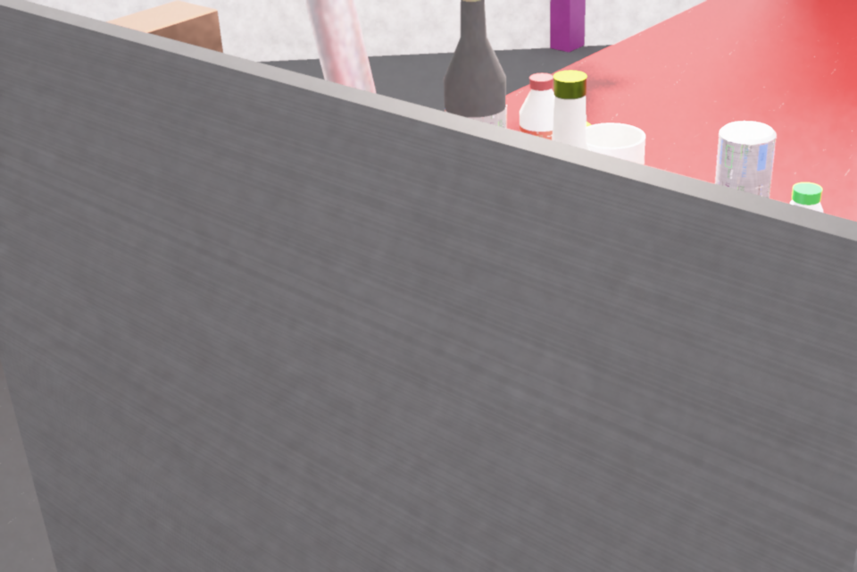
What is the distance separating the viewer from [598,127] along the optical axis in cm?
151.4

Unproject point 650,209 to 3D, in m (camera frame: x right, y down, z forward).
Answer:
(0.119, -0.041, 0.625)

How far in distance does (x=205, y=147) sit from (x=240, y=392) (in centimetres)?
22.5

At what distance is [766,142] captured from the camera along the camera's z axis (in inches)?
53.90

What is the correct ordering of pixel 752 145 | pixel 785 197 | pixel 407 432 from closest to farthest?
1. pixel 407 432
2. pixel 752 145
3. pixel 785 197

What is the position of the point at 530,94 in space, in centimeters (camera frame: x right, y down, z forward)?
(13.2, -24.7, 149.8)

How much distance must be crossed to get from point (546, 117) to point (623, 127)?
4.10 inches

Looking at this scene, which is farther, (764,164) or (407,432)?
(764,164)

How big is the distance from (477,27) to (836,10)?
112.9cm

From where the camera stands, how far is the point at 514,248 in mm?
705

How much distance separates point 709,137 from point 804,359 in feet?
3.757

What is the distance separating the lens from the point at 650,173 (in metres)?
0.630

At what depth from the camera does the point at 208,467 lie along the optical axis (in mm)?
1084

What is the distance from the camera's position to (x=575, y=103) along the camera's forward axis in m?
1.056

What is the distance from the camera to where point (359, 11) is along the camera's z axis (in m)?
4.454

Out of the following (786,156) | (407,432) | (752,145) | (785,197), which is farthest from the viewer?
(786,156)

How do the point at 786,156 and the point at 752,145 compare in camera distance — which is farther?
the point at 786,156

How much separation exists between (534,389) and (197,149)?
0.330 meters

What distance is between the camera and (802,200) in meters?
1.238

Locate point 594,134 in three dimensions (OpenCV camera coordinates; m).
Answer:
(0.217, -0.198, 1.517)

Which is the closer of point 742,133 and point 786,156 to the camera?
point 742,133

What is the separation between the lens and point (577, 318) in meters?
0.694

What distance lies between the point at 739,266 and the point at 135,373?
67.5cm
